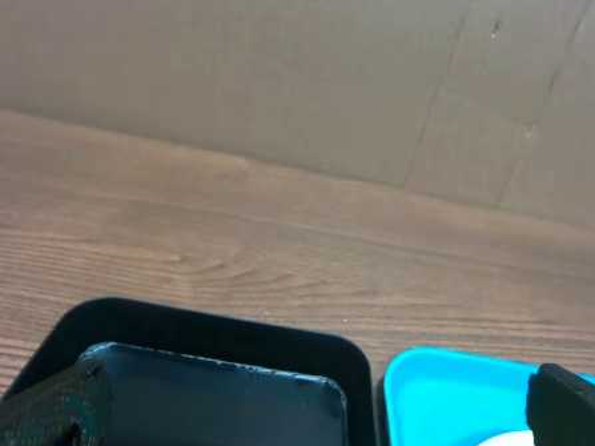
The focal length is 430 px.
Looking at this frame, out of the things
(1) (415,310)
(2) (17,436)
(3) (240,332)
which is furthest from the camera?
(1) (415,310)

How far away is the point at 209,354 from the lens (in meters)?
0.29

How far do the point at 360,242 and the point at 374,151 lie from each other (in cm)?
19.2

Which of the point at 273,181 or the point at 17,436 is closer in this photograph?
the point at 17,436

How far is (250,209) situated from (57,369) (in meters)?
0.28

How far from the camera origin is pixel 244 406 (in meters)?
0.27

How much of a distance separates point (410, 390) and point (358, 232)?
8.66 inches

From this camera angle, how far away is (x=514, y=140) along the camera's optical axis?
1.948 feet

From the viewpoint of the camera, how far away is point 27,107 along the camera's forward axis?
623 mm

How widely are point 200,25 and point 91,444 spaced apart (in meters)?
0.56

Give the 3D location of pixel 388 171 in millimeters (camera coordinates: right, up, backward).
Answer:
(133, 76, -629)

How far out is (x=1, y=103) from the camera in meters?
0.62

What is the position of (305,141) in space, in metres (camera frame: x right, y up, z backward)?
(0.012, 0.115, -0.617)

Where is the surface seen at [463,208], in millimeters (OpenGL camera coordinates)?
(241, 21, -613)

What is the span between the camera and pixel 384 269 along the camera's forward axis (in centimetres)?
43.9

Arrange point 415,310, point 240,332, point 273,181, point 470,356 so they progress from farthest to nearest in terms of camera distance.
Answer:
1. point 273,181
2. point 415,310
3. point 470,356
4. point 240,332

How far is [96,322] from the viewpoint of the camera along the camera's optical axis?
10.80 inches

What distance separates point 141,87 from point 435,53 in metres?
0.39

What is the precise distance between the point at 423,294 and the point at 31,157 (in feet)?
1.50

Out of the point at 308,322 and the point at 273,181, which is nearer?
the point at 308,322

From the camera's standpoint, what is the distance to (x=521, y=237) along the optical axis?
567 mm

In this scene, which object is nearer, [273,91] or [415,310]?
[415,310]

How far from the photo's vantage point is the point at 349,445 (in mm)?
256
